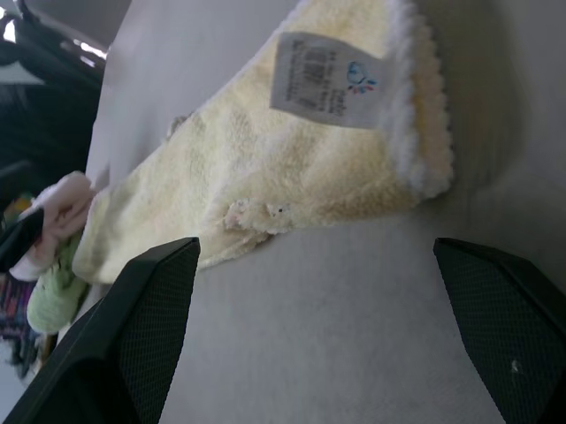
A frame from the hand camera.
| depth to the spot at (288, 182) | 13 cm |
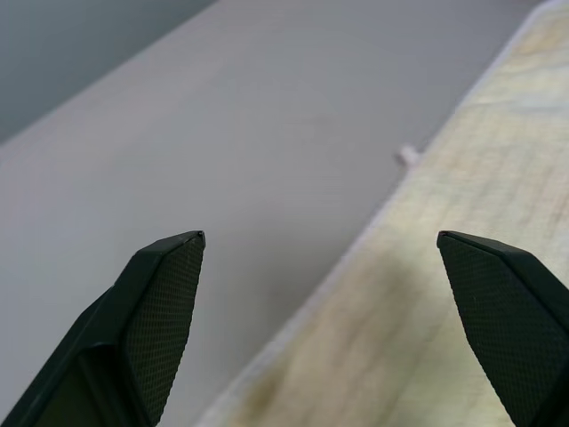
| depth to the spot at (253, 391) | 16 cm |
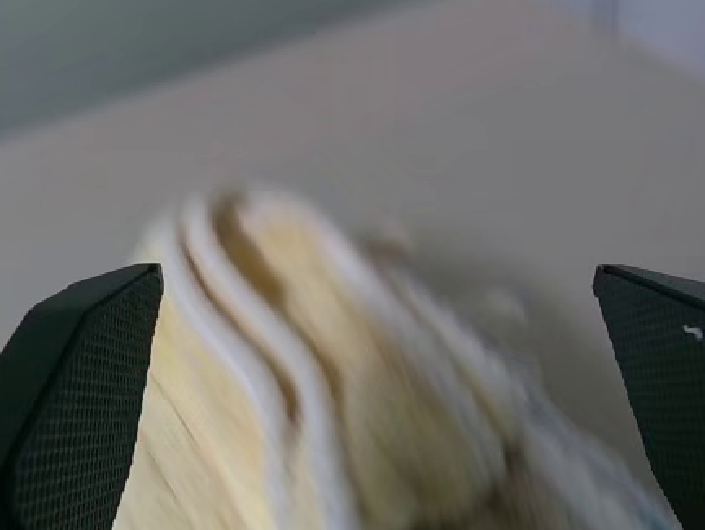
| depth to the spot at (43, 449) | 6 cm |
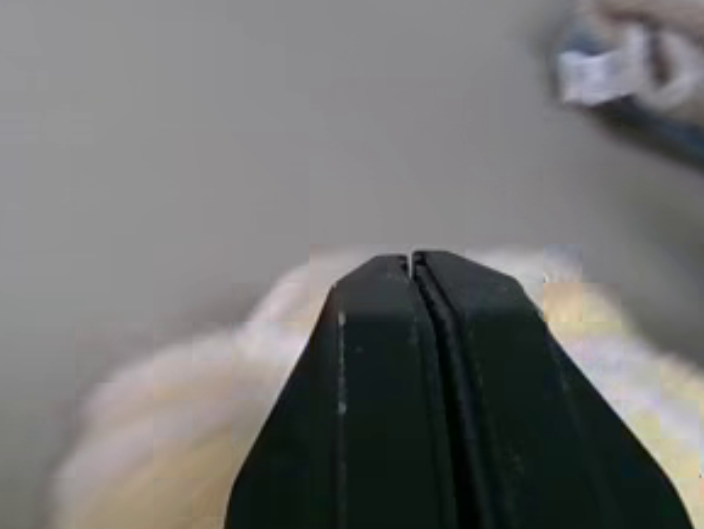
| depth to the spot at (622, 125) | 39 cm |
